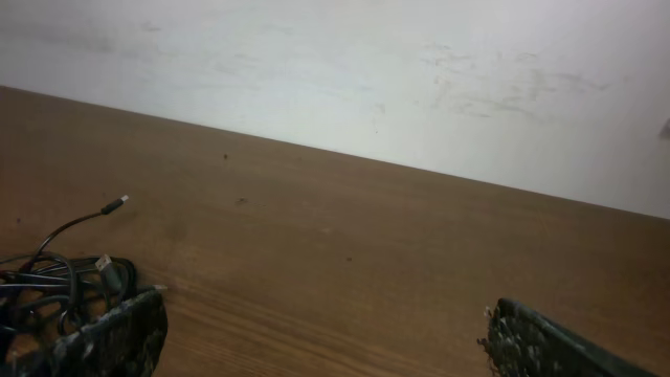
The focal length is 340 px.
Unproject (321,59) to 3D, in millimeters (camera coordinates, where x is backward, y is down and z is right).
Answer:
(-581, -220, -17)

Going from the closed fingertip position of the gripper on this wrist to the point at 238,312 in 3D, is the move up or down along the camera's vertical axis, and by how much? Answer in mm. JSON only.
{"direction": "down", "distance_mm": 76}

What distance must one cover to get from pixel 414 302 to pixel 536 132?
1.254ft

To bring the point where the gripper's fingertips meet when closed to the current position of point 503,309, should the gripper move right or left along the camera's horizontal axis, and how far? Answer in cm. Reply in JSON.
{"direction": "right", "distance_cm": 4.6}

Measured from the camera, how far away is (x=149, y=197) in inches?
17.40

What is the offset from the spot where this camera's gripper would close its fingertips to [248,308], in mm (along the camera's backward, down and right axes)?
(-211, 74, -75)

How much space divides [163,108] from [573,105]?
2.444 ft

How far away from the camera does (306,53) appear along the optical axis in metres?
0.58

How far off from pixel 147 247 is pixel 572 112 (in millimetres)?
614

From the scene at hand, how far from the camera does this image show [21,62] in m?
0.75

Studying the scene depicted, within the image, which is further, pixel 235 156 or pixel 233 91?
pixel 233 91

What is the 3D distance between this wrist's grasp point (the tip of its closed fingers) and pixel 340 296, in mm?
246

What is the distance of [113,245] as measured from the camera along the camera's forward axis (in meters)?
0.36

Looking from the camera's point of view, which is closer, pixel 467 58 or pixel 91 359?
pixel 91 359

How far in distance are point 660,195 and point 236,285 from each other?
653mm

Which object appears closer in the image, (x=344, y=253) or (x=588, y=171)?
(x=344, y=253)

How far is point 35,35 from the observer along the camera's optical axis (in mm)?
710

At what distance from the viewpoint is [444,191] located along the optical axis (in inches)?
21.60

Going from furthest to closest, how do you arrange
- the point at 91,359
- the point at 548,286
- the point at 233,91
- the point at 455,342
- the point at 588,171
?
the point at 233,91, the point at 588,171, the point at 548,286, the point at 455,342, the point at 91,359

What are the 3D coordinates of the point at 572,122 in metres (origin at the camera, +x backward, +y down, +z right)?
(-0.522, -0.102, 0.372)

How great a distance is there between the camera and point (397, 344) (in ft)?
0.95

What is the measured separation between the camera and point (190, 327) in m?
0.28

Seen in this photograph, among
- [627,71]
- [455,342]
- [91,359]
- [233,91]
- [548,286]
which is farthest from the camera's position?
[233,91]

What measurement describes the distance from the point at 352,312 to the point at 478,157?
1.294 ft

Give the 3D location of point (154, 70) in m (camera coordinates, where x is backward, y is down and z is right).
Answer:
(-0.674, -0.234, -0.355)

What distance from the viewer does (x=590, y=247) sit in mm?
448

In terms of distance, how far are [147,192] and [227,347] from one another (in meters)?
0.28
